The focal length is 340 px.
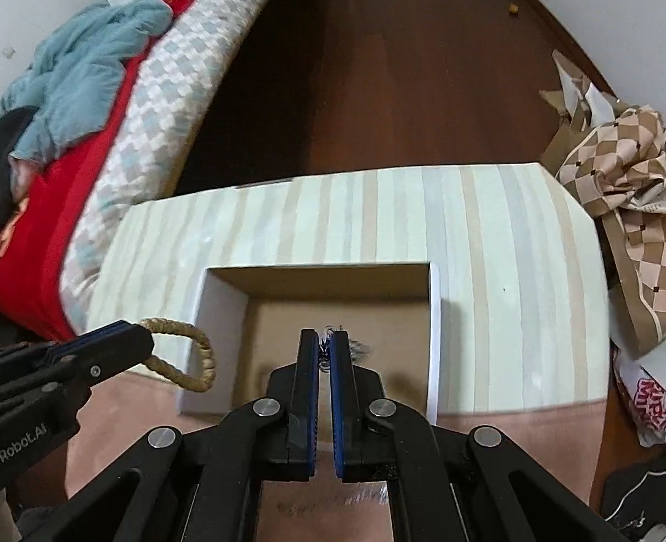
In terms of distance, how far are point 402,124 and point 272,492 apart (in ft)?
3.02

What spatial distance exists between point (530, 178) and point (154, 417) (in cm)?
43.3

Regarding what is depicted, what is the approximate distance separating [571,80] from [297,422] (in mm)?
807

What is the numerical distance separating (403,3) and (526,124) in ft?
3.07

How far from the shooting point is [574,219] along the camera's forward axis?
23.3 cm

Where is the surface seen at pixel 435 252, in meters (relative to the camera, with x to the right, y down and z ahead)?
(0.086, -0.014, 0.273)

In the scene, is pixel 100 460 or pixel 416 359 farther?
pixel 100 460

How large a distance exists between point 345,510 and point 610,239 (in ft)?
1.74

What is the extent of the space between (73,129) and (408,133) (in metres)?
0.83

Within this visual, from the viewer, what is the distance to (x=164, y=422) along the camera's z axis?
0.933 ft

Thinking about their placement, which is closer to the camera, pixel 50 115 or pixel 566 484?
pixel 566 484

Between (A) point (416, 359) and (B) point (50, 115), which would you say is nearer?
(A) point (416, 359)

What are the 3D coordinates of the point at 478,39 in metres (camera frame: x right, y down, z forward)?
(0.551, -0.845, 0.953)

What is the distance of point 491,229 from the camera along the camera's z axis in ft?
0.86

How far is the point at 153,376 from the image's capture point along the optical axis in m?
0.31

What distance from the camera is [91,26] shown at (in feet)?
1.93

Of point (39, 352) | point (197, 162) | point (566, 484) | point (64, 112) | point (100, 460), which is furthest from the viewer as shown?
point (197, 162)

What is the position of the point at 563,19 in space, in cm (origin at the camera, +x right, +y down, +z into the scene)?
(85.8, -89.7, 75.4)

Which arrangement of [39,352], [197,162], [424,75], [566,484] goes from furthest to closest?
[197,162]
[424,75]
[566,484]
[39,352]

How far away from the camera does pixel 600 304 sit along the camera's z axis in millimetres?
210

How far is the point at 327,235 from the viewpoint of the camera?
310mm

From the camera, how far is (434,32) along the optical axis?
1024 mm

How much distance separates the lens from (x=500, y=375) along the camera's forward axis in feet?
0.73
